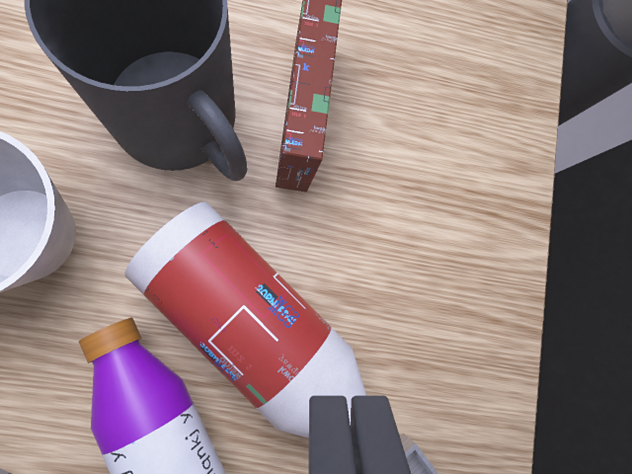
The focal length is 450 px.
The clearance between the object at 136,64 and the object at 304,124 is 0.019 m.
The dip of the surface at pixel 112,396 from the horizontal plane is 27 degrees.
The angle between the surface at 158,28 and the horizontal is 90 degrees.
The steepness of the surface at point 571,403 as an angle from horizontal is 90 degrees.
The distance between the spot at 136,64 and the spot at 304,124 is 0.139 m.
